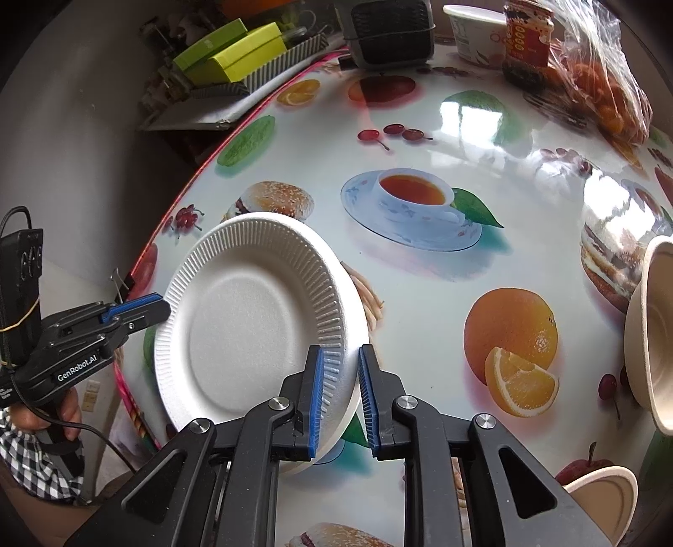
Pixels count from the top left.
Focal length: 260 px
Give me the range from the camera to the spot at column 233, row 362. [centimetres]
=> 15.9 centimetres
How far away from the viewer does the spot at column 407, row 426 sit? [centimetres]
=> 7.1 centimetres
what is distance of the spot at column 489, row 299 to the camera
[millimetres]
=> 137 millimetres
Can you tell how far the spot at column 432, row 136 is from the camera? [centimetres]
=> 19.3 centimetres
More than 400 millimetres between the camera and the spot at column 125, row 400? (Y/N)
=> N
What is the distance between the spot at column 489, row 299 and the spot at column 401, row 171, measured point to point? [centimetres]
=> 11.8 centimetres
